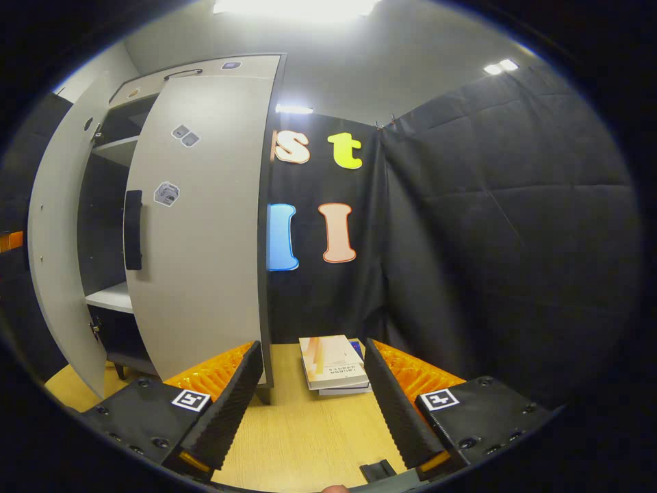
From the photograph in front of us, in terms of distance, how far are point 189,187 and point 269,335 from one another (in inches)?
14.23

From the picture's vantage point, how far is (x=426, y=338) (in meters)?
0.798

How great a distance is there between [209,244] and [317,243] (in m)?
0.636

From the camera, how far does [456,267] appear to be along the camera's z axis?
72.4cm

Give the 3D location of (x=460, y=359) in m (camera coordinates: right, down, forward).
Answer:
(0.527, 0.488, 0.622)

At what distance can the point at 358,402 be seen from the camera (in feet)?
1.571

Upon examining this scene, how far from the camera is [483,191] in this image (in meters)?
0.608

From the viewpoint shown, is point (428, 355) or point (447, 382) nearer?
point (447, 382)

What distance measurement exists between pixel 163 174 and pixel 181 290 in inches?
9.87

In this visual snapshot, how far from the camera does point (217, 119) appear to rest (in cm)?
32.2

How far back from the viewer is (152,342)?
0.310m

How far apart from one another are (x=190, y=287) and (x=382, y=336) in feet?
3.315

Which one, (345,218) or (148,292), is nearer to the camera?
(148,292)

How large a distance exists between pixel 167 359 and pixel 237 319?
225 millimetres

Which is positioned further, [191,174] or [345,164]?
[345,164]

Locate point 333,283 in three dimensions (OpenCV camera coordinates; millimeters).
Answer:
(25, 195, 991)

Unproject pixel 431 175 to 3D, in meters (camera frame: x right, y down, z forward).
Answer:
(0.453, -0.350, 0.830)

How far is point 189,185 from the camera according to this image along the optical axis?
1.046ft

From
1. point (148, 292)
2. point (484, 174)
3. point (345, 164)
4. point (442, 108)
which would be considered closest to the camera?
point (148, 292)

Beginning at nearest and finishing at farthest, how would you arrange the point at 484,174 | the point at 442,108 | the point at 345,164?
the point at 484,174
the point at 442,108
the point at 345,164

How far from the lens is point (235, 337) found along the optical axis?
0.374 meters

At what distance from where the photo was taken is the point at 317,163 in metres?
0.985

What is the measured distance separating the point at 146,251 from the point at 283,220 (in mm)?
565
